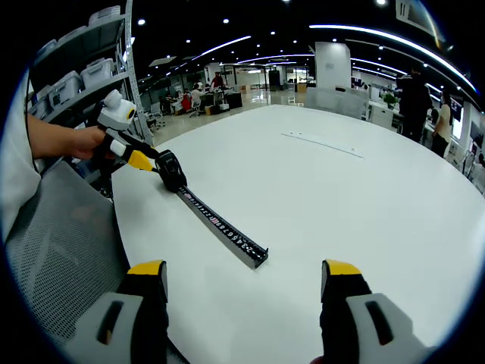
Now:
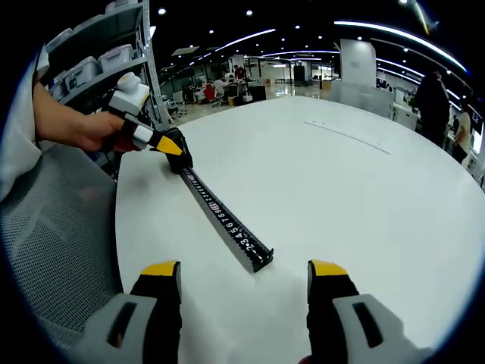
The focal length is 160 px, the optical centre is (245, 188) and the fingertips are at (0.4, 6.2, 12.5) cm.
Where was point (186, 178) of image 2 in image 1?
[183, 197]
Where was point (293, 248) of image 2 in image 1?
[293, 250]
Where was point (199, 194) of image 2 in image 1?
[199, 210]
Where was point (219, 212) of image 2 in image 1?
[219, 225]
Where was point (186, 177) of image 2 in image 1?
[183, 196]
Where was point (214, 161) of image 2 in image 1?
[204, 175]
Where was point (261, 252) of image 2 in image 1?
[259, 252]
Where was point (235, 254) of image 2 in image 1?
[237, 255]
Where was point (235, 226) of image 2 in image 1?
[235, 234]
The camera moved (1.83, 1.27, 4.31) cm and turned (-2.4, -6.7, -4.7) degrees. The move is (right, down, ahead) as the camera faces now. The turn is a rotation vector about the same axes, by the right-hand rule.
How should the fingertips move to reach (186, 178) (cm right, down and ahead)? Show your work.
In image 1: (183, 197)
Lens distortion: small
Without the rotation = (183, 197) rotated by (2.4, 6.7, 4.7) degrees = (203, 186)
Parallax in x = 203 - 186 = 17 px
Pixels from centre = 203 - 245 = -42 px
Depth = (focal length · move right - pixels from centre · move ahead) / parallax = (160 · 1.83 - (-42) · 4.31) / 17 = (292.8 - (-181.02)) / 17 = 473.82 / 17 = 27.9 cm
Right of the camera ≈ -10.9 cm
Down from the camera ≈ -1.7 cm
From the fingertips = (right, down, depth) - fingertips = (-10.9, -1.7, 27.9) - (0.4, 6.2, 12.5) = (-11.3, -7.9, 15.4) cm
Between the fingers? no
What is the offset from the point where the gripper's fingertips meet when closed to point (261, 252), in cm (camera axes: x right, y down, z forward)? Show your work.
In image 1: (259, 252)
Lens distortion: small
Without the rotation = (259, 252) rotated by (2.4, 6.7, 4.7) degrees = (273, 247)
Parallax in x = 273 - 261 = 12 px
Pixels from centre = 273 - 245 = 28 px
Depth = (focal length · move right - pixels from centre · move ahead) / parallax = (160 · 1.83 - 28 · 4.31) / 12 = (292.8 - 120.68) / 12 = 172.12 / 12 = 14.3 cm
Right of the camera ≈ 1.5 cm
Down from the camera ≈ 6.1 cm
From the fingertips = (right, down, depth) - fingertips = (1.5, 6.1, 14.3) - (0.4, 6.2, 12.5) = (1.1, -0.1, 1.8) cm
Between the fingers? no
